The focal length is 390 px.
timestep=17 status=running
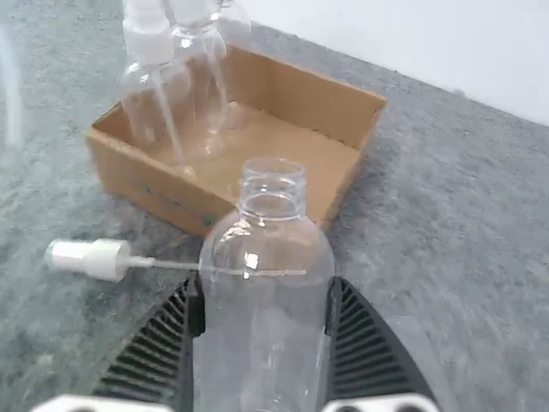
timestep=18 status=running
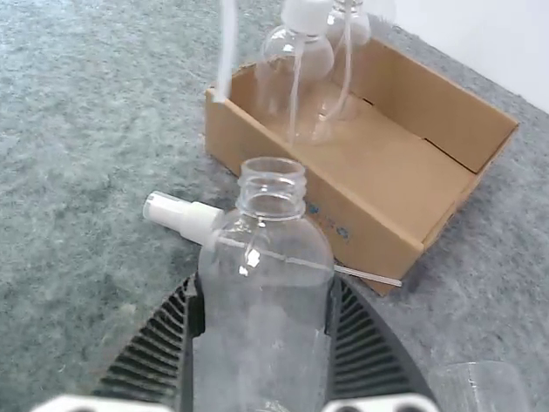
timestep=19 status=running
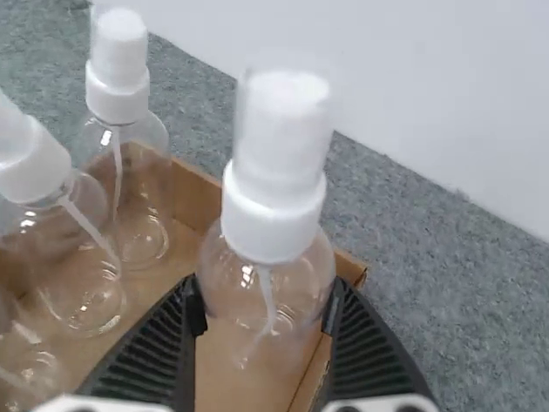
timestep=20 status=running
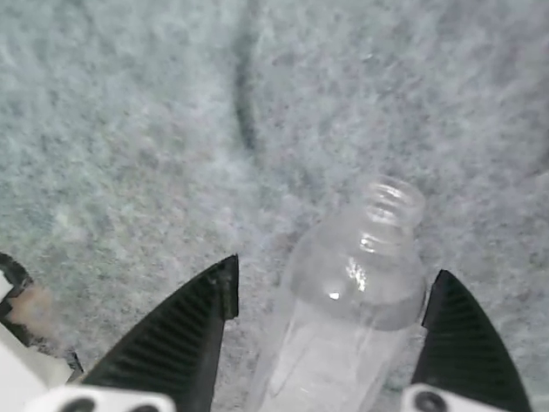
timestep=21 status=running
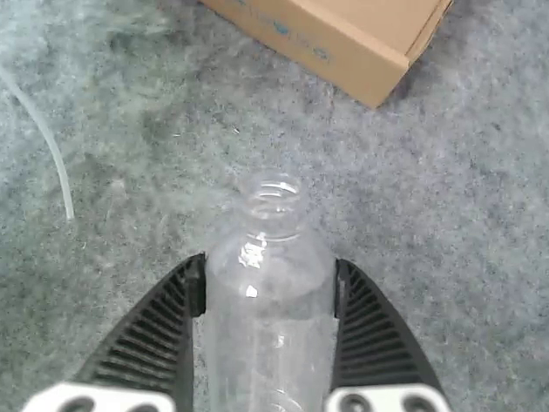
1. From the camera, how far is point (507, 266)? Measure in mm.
219 mm.
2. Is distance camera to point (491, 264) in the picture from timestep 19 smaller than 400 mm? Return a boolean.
True
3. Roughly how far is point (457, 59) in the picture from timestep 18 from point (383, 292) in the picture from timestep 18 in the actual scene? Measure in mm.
315 mm.
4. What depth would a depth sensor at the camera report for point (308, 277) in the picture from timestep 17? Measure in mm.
120 mm.
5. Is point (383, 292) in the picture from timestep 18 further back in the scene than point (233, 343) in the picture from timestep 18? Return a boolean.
True
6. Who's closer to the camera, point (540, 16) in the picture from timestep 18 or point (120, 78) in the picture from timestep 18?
Point (120, 78) in the picture from timestep 18.
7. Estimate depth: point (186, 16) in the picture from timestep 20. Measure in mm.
111 mm.
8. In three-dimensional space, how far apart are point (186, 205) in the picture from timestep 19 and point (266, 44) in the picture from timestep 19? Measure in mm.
167 mm.
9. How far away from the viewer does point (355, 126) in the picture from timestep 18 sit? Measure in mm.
322 mm.
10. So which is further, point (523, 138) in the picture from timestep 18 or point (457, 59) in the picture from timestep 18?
Point (457, 59) in the picture from timestep 18.
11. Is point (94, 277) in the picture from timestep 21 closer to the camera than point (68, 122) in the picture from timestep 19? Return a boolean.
True
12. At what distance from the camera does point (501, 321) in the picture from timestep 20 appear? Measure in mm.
147 mm.
